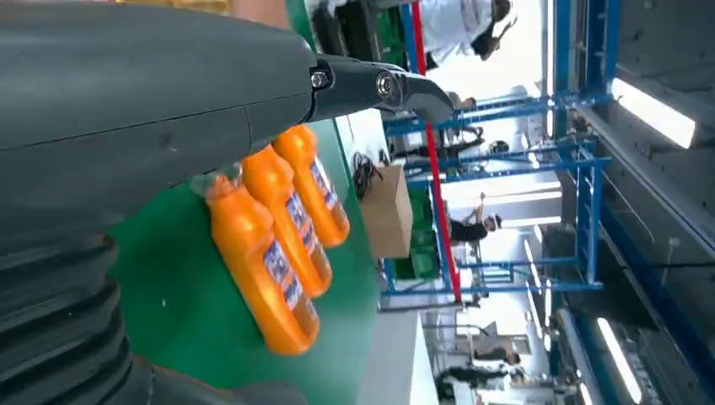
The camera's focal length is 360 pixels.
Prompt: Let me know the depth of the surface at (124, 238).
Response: The surface at (124, 238) has a depth from the camera of 0.32 meters.

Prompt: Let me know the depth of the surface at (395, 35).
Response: The surface at (395, 35) has a depth from the camera of 2.31 meters.

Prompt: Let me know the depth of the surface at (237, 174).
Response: The surface at (237, 174) has a depth from the camera of 0.42 meters.

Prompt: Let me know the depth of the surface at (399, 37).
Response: The surface at (399, 37) has a depth from the camera of 2.31 meters.

